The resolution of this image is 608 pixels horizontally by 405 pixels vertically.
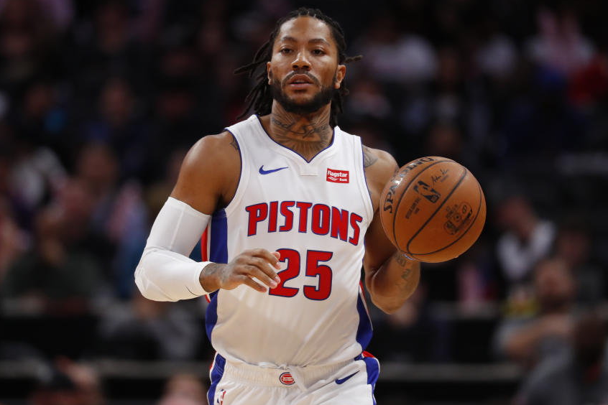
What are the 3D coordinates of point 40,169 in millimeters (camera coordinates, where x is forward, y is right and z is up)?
(22522, -2946, 374)

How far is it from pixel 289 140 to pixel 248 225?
2.17ft

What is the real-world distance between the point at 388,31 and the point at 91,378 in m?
10.0

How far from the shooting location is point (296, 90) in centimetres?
908

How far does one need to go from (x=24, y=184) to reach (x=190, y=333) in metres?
6.08

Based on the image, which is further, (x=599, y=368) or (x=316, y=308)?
(x=599, y=368)

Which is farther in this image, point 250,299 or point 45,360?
point 45,360

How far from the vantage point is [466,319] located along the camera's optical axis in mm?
16485

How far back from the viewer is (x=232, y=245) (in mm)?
8853

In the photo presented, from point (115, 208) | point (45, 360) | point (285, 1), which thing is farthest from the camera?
point (285, 1)

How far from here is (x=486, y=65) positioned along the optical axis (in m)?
23.9

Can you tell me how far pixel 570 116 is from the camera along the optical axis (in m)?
22.1

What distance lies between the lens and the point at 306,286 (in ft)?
28.7

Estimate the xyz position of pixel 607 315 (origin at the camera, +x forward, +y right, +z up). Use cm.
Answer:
(1580, 238, -89)

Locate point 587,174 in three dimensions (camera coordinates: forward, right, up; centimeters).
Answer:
(2076, 292, 29)

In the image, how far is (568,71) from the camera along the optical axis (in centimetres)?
2358

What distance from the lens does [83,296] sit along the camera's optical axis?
18087 mm

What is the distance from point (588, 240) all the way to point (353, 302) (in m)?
8.93

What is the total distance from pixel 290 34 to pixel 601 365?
5.77 meters

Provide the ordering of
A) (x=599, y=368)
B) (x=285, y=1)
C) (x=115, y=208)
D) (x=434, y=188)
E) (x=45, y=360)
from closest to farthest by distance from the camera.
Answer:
(x=434, y=188), (x=599, y=368), (x=45, y=360), (x=115, y=208), (x=285, y=1)

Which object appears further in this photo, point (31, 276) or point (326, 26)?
point (31, 276)

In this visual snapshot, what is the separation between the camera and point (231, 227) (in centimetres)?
888

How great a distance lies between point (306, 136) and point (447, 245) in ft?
3.35
